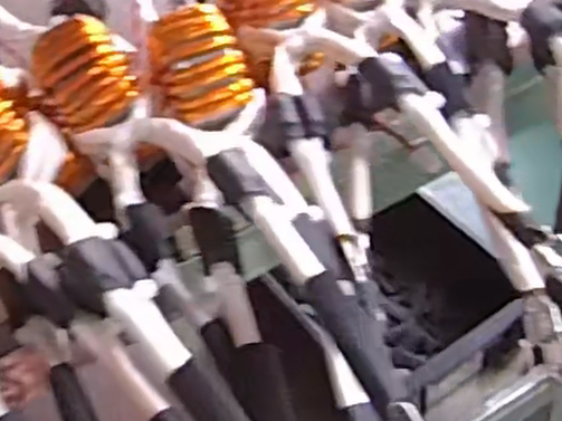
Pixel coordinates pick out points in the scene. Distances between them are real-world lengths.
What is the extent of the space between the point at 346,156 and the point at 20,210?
154 millimetres

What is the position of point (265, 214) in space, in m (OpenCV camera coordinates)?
(-0.006, 0.002, 0.332)

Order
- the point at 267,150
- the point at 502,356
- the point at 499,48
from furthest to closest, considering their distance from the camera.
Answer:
1. the point at 502,356
2. the point at 499,48
3. the point at 267,150

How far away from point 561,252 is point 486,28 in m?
0.171

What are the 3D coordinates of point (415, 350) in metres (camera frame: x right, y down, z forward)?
(0.129, 0.135, 0.794)

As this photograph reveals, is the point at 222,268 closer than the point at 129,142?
Yes

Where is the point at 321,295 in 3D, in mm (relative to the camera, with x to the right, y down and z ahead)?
(15, 31, 305)

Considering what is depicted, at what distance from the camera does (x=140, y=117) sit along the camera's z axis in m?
0.405

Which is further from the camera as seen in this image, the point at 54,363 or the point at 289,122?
the point at 289,122

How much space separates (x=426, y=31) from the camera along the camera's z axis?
442 mm

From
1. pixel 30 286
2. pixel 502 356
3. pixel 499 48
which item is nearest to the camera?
pixel 30 286

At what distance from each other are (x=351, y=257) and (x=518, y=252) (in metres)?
0.070

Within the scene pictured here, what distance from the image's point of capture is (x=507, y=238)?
13.25 inches

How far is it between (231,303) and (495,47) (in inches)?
8.12

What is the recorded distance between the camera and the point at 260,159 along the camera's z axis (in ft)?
1.264

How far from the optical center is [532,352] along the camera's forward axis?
78.7 centimetres

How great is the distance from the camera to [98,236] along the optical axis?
34.0 centimetres

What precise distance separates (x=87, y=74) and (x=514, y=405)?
52.5 centimetres

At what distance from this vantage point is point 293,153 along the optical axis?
1.271 feet

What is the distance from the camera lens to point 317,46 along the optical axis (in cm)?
42.8

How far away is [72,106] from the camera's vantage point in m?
0.404

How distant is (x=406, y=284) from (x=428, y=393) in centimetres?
14.5

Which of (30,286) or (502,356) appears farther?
(502,356)
